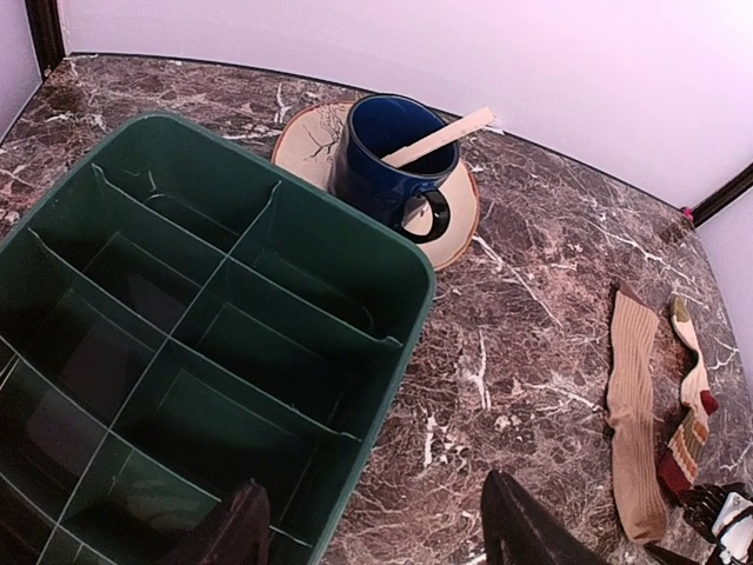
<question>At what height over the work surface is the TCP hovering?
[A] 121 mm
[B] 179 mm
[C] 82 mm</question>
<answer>[B] 179 mm</answer>
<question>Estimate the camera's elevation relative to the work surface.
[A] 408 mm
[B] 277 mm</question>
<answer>[B] 277 mm</answer>
